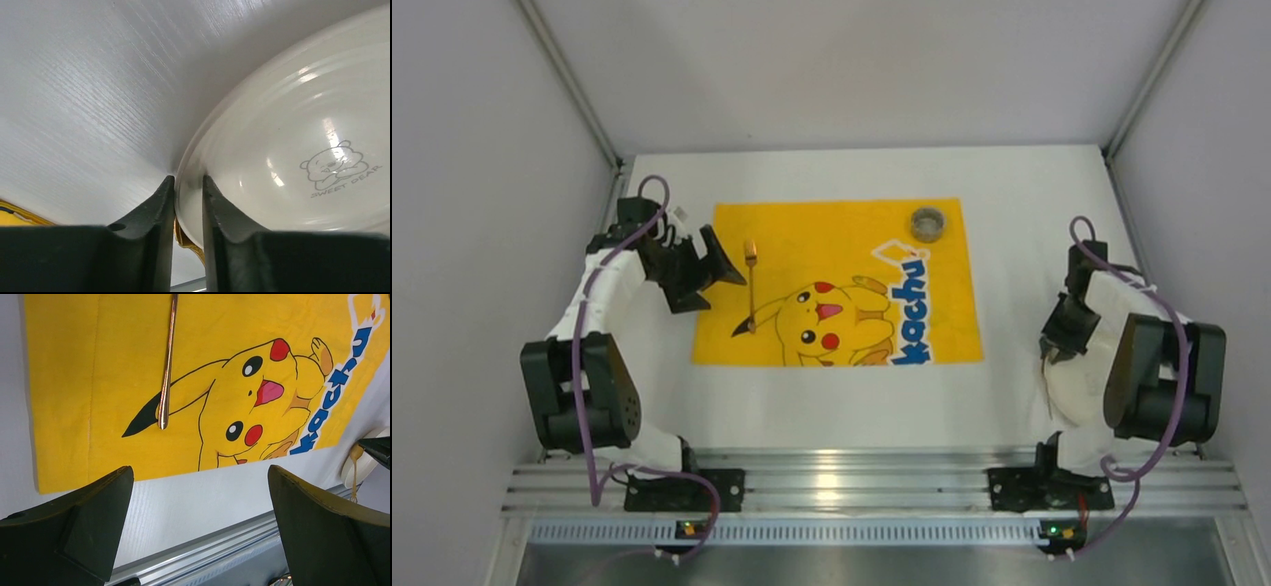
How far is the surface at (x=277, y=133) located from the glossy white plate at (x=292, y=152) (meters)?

0.017

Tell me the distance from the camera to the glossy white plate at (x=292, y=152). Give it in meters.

0.135

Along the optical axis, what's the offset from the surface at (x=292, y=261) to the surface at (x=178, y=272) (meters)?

0.223

